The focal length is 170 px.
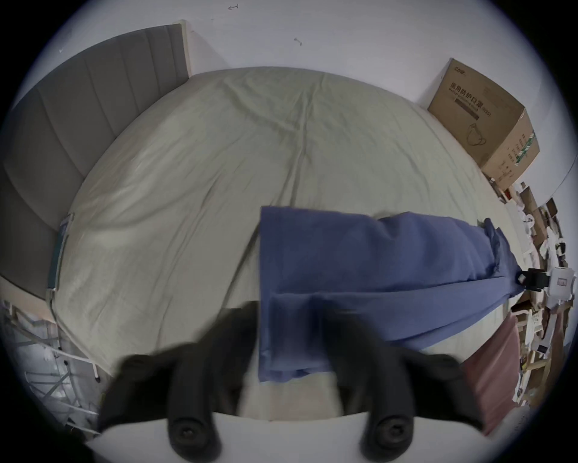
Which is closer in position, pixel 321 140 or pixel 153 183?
pixel 153 183

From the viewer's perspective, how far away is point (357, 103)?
411 mm

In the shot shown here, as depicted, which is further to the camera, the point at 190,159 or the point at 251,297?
the point at 190,159

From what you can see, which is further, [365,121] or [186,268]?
[365,121]

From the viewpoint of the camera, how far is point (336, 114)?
336 millimetres

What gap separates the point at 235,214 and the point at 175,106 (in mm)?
467

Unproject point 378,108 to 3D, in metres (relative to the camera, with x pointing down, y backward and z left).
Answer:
(-0.419, -0.427, -0.303)

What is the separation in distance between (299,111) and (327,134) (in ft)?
0.360

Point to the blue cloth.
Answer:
(359, 267)

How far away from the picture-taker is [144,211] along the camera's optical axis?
179 millimetres

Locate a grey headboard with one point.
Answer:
(78, 126)

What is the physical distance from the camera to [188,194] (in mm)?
196

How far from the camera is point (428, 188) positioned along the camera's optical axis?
0.834ft

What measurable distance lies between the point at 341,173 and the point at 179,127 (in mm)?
343

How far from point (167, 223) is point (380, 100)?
0.806 m

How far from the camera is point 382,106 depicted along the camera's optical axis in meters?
0.447

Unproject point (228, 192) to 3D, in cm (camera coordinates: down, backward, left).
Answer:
(-5.0, -20.1, 7.6)

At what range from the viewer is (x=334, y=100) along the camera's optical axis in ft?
1.280

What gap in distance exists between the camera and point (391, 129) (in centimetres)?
34.9
